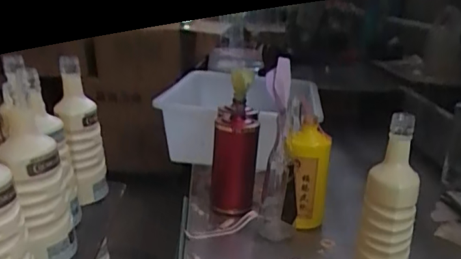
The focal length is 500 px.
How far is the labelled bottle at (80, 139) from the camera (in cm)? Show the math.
Opposite edges: (60, 56), (101, 200)
True span: about 22.8 cm
Apparent span = sqrt((101 - 60)^2 + (200 - 56)^2) = 150 px
Depth = focal length * true span / apparent span = 500 * 22.8 / 150 = 76.0 cm
